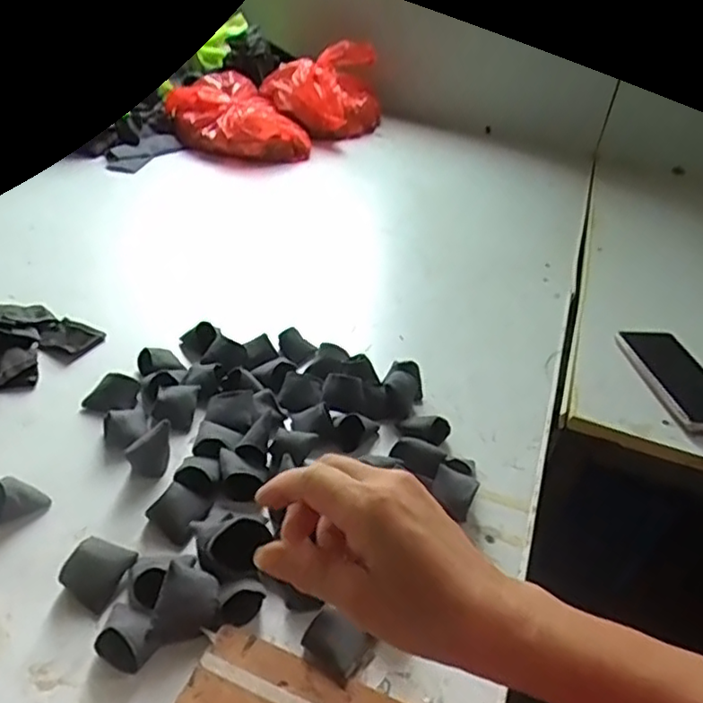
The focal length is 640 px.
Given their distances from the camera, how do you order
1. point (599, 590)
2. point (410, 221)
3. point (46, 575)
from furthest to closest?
point (410, 221), point (599, 590), point (46, 575)

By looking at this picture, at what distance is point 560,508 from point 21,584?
0.56m

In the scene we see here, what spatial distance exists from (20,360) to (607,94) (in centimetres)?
110.1

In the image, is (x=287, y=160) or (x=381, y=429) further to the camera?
(x=287, y=160)

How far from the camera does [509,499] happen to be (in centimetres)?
53.3

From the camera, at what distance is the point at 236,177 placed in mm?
1041

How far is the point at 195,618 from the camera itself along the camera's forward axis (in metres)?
0.40

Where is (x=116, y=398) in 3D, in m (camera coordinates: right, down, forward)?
(-0.210, 0.042, 0.572)

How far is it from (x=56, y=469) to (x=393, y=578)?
1.154 ft

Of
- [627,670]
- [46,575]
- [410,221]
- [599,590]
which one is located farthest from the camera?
[410,221]

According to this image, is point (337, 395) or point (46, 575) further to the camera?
point (337, 395)

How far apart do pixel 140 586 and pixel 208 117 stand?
876mm

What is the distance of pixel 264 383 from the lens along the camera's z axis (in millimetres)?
596

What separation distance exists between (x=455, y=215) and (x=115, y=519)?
0.62 m

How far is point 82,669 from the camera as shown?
38.6 centimetres

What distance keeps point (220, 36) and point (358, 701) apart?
1.18 m

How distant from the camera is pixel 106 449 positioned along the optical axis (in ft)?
1.74

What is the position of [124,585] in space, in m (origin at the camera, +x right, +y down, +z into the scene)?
(-0.154, 0.159, 0.433)

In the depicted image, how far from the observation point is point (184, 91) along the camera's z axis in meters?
1.11

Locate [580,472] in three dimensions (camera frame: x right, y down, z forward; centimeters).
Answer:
(24.4, 12.8, 68.1)

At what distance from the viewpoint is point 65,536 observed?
46.1 centimetres

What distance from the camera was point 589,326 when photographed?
2.324 ft

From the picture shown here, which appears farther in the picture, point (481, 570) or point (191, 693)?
point (191, 693)
